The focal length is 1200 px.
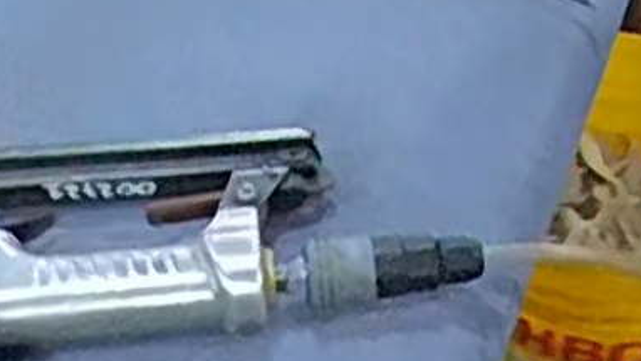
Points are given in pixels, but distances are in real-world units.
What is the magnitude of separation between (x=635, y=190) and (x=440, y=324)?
0.861m

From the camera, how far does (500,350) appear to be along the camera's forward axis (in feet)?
1.622

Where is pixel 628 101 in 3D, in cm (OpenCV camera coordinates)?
(30.0, -7.7, 115.6)

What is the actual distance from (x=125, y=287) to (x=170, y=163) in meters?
0.080

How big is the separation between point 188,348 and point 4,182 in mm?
124

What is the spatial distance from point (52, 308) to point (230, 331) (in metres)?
0.068

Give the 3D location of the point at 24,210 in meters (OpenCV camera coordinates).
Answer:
(-0.127, 0.013, 0.527)

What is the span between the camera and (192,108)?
0.582 metres

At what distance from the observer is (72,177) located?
532 mm

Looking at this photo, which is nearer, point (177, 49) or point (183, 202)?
point (183, 202)

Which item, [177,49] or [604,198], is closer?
[177,49]

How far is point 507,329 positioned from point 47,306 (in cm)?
18.3

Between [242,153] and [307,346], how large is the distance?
0.317 ft

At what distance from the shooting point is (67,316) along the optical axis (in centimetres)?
46.6

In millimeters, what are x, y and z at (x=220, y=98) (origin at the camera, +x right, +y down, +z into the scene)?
(-48, -40, 586)

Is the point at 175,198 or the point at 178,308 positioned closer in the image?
the point at 178,308

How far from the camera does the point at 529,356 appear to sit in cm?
113.9

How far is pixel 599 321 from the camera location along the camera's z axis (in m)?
1.060

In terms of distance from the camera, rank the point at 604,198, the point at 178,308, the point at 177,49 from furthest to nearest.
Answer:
the point at 604,198 > the point at 177,49 > the point at 178,308

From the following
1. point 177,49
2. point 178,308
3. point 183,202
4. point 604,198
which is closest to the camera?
point 178,308

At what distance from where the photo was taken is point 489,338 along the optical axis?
0.490 m

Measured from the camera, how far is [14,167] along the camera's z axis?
0.533 metres

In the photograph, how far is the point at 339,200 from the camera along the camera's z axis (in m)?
0.530
